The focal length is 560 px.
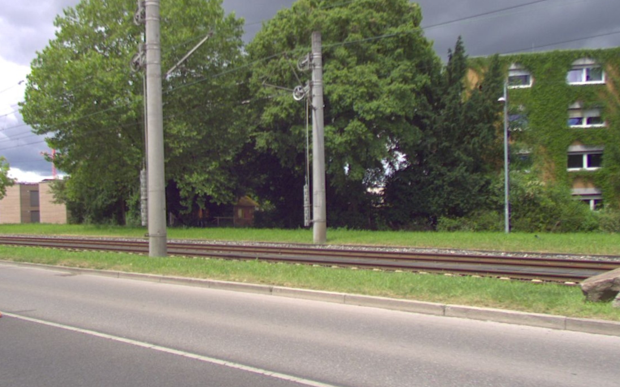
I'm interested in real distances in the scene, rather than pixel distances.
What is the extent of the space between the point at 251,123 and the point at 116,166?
37.5 ft

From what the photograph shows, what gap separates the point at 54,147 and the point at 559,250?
104 feet

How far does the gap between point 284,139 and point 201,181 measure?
5.68 metres

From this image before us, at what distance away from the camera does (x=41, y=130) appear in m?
34.2

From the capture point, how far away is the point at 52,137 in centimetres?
3526

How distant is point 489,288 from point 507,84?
31.9 m

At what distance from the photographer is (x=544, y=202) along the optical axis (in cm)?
2993

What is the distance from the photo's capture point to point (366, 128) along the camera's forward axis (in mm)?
29787

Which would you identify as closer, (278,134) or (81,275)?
(81,275)

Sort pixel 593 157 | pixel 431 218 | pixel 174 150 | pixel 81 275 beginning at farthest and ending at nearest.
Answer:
pixel 593 157, pixel 174 150, pixel 431 218, pixel 81 275

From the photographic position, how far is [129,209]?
4803 centimetres

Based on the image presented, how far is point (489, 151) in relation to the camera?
35.6 meters

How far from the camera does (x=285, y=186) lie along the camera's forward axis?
38287 mm

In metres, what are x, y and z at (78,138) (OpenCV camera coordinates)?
(-15.20, -3.52, 35.58)

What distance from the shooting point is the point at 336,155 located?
3090 centimetres

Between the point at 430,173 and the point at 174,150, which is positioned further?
the point at 174,150

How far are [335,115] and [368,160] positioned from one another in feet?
9.80

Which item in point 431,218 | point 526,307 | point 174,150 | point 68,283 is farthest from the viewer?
point 174,150

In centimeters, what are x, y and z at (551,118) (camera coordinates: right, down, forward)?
(1487, -453, 3776)

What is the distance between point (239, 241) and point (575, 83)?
2488cm

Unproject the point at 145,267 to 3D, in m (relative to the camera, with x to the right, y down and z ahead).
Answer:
(-3.90, 1.70, 12.94)

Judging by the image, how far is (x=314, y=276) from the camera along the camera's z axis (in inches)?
410

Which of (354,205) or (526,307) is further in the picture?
(354,205)
